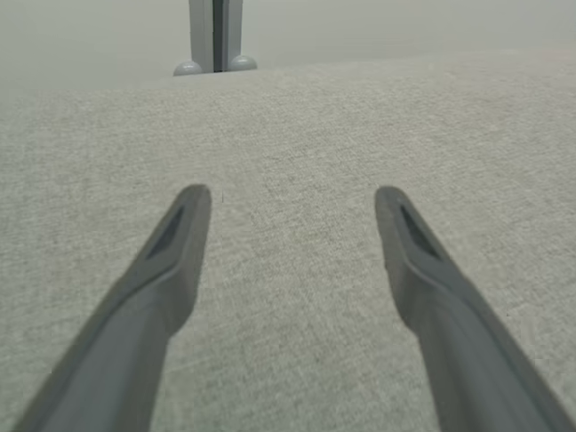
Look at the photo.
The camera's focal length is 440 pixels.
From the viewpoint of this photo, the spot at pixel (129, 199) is 17.6 cm away.
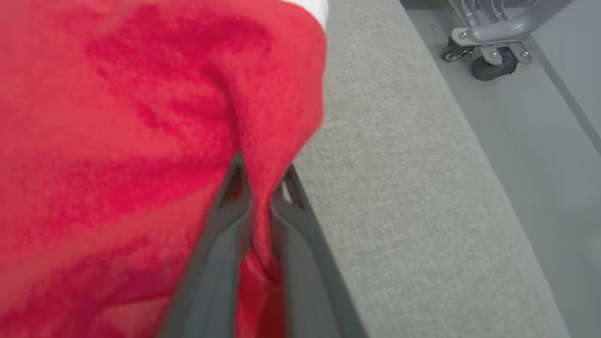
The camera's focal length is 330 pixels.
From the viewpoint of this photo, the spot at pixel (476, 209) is 17.3 cm away.
